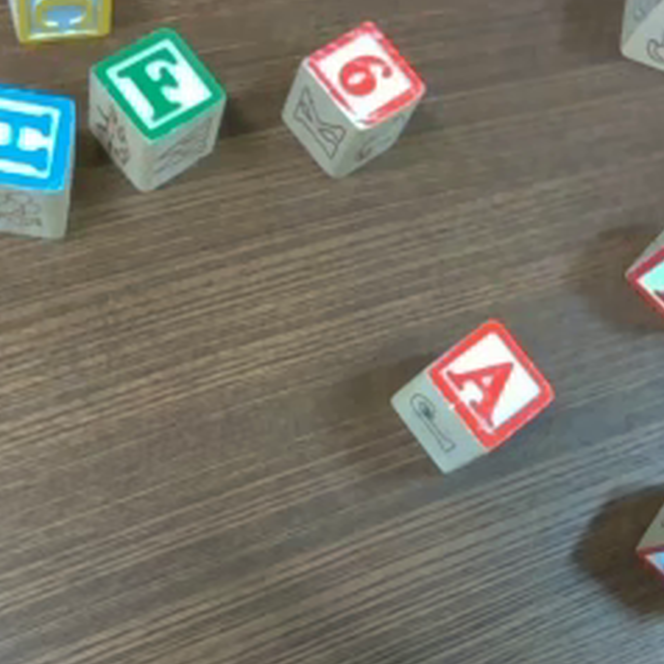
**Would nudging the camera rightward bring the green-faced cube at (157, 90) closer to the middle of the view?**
No.

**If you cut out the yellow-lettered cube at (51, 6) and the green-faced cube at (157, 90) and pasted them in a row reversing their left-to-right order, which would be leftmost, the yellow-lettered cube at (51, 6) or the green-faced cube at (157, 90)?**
The green-faced cube.

